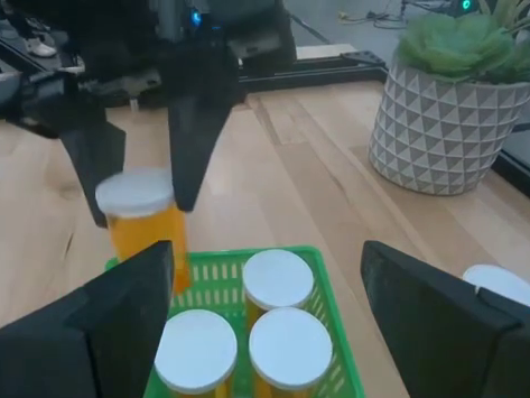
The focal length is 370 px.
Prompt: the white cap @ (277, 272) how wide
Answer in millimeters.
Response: 44

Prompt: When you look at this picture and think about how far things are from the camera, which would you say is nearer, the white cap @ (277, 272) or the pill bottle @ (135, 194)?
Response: pill bottle

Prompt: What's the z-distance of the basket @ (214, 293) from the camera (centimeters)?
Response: 28.1

